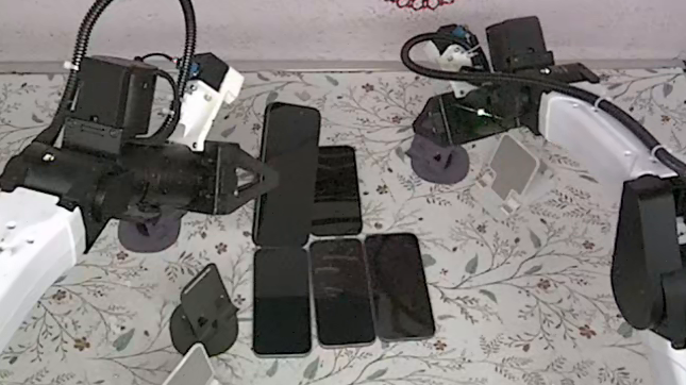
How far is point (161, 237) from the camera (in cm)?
100.8
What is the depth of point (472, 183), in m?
1.093
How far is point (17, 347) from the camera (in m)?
0.943
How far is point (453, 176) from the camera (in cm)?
110.2
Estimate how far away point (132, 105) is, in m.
0.653
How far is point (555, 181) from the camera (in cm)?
109.8
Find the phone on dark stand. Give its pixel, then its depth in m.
(281, 271), 0.997 m
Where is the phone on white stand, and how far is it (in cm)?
(330, 171), 110.3 cm
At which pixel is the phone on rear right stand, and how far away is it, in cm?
(337, 267), 100.7 cm
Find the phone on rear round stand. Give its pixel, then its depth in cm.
(397, 266), 101.4 cm
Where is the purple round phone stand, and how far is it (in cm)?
(147, 235), 100.9 cm
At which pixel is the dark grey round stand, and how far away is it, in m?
(207, 316), 0.912 m
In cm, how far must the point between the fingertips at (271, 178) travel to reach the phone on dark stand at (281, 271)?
23.6
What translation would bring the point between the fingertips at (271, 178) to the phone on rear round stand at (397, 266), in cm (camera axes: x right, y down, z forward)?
15.5, 12.3, 21.6
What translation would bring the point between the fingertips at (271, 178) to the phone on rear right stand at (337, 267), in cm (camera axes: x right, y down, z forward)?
7.8, 12.3, 20.9
